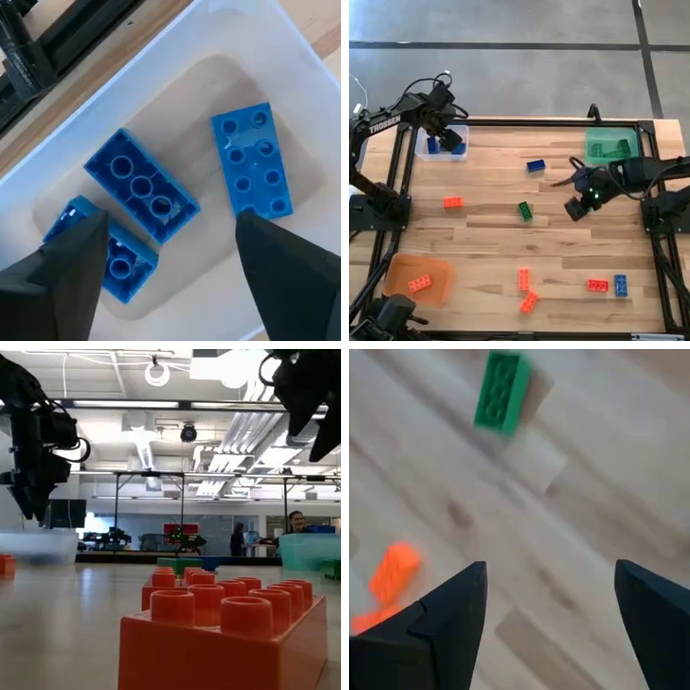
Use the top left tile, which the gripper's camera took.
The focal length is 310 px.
please estimate depth for point (x=133, y=323)
Roughly is fine. Tell me briefly.
=> The camera sees point (x=133, y=323) at a depth of 21 cm.
I'd like the distance from the camera to point (x=53, y=111). Roughly is fine. Tell me briefly.
=> Point (x=53, y=111) lies at roughly 19 cm from the camera.
Checking: how far is point (x=236, y=71) from my camera right now? Roughly is fine. Tell me briefly.
=> The depth of point (x=236, y=71) is 19 cm.
What is the direct line distance between point (x=53, y=111) and point (x=236, y=71)? Roughly is fine. Tell me briefly.
=> The distance separating point (x=53, y=111) and point (x=236, y=71) is roughly 12 cm.
need distance point (x=133, y=323) to point (x=25, y=148)
Roughly is fine. Tell me briefly.
=> Measured point to point, point (x=133, y=323) and point (x=25, y=148) are 14 cm apart.
